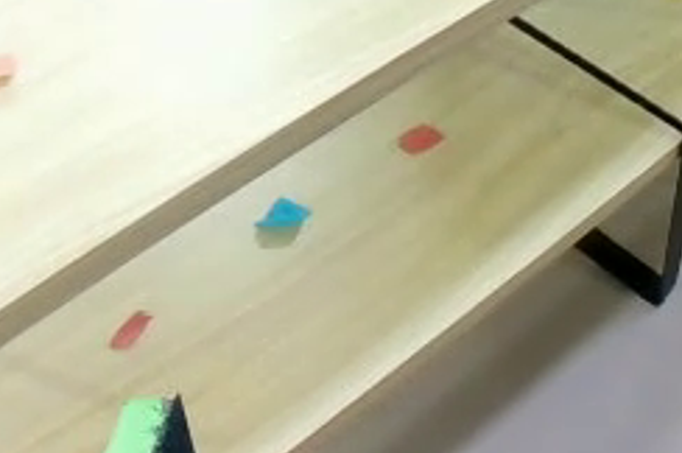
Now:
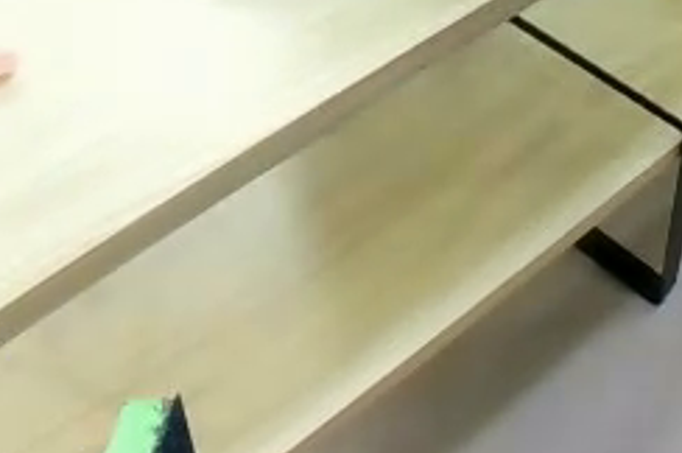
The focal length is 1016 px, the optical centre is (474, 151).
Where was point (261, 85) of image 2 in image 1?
[262, 85]
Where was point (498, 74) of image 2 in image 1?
[499, 75]
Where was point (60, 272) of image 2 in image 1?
[62, 272]
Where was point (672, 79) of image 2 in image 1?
[672, 80]
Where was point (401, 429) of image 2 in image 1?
[402, 429]
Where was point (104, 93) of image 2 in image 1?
[106, 94]
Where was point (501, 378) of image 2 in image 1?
[502, 379]
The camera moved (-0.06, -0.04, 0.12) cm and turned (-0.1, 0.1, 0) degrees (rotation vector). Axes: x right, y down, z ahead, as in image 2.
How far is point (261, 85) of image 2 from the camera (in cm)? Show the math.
Match in image 1: (262, 85)
Lens distortion: small
Corrected for the turn = (262, 85) rotated by (0.1, -0.1, 0) degrees = (260, 83)
Parallax in y = 83 − 85 = -2 px, too small to triangulate
Estimated depth ≈ 33.9 cm
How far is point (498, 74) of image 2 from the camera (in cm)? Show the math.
Match in image 1: (499, 75)
Lens distortion: small
Corrected for the turn = (499, 75) rotated by (0.1, -0.1, 0) degrees = (497, 73)
Parallax in x = 497 − 498 = -1 px, too small to triangulate
Estimated depth ≈ 60.7 cm
